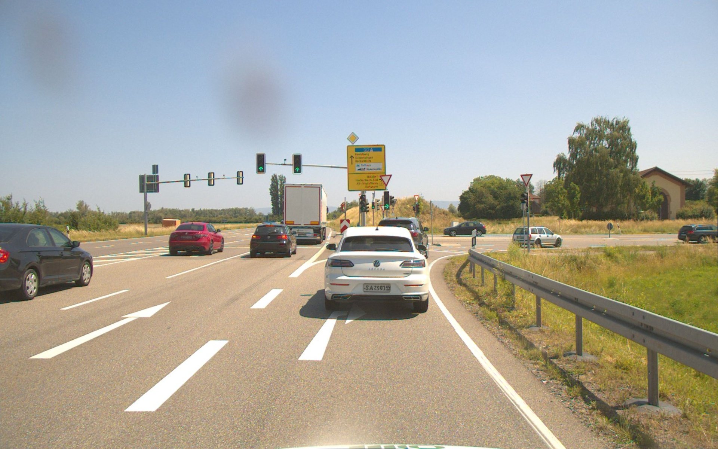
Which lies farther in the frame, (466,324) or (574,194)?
(574,194)

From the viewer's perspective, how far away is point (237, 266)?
20.4 m

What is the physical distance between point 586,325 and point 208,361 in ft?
14.6

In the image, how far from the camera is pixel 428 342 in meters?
7.87

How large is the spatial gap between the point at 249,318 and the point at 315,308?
150 cm

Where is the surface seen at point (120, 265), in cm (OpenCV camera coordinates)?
(-862, 150, 2129)

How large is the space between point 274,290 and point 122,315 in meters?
4.05

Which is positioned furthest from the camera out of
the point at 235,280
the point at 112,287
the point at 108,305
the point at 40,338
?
the point at 235,280

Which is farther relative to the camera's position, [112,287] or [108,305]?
[112,287]

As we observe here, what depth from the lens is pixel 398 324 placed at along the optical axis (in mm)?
9133

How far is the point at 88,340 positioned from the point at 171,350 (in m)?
1.46

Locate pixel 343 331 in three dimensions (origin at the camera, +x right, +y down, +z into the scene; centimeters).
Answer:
(-30, 149, 851)

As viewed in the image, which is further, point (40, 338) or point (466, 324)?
point (466, 324)

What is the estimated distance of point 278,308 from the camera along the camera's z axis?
10813 millimetres

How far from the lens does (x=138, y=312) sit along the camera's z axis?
33.6 ft

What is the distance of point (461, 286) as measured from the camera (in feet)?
47.9

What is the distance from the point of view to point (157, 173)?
208 feet

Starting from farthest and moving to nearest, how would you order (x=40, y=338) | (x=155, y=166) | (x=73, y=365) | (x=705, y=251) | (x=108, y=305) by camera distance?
(x=155, y=166)
(x=705, y=251)
(x=108, y=305)
(x=40, y=338)
(x=73, y=365)

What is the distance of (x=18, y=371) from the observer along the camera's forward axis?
20.5 feet

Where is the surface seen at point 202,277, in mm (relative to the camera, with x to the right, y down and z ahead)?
(-4633, 1527, 17268)

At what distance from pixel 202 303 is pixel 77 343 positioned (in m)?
3.83

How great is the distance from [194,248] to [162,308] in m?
16.0

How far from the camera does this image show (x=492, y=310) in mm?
10714
